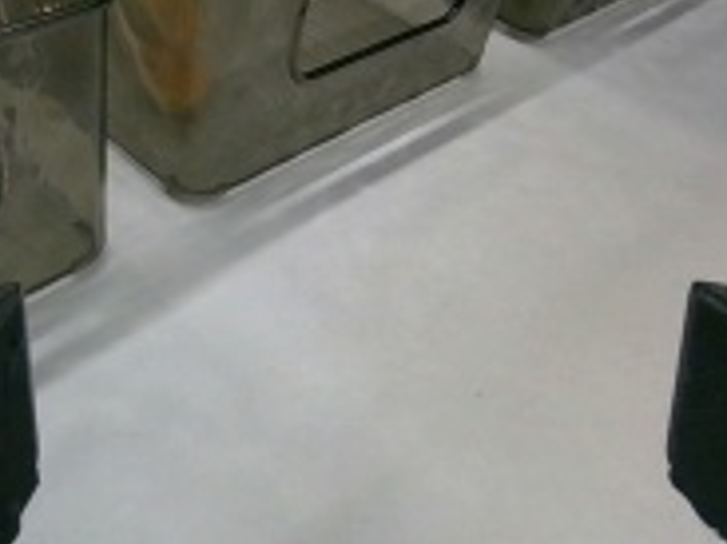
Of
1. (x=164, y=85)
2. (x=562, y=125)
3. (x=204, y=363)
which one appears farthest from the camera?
(x=562, y=125)

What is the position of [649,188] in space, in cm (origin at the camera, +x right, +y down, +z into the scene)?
(9.7, -2.9, 30.5)

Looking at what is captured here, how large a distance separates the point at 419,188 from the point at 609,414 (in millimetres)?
94

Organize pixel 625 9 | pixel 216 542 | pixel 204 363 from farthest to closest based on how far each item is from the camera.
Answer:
pixel 625 9 → pixel 204 363 → pixel 216 542

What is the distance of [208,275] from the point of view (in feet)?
0.76

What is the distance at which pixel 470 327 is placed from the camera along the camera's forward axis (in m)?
0.24

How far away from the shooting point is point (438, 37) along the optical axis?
0.984 feet

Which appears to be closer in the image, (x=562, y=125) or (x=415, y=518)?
(x=415, y=518)

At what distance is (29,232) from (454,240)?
0.12 m

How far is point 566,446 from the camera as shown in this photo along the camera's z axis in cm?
21.4

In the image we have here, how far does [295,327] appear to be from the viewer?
8.87 inches

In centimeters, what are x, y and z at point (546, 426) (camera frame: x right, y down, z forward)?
(4.5, 3.8, 21.8)

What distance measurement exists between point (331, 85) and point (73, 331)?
11.1 centimetres

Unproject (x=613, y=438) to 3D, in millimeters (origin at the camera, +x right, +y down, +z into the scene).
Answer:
(61, 41, 220)

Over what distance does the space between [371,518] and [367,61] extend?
0.15 metres

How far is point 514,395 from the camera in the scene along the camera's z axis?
8.82 inches

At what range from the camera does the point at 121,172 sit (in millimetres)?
256

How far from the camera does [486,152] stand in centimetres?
30.2

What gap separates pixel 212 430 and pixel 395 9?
0.20 m

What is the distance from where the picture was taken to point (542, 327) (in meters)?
0.24

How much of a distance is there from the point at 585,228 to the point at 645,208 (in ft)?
0.09

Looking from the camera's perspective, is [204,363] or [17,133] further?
[204,363]

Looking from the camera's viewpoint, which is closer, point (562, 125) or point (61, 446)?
point (61, 446)
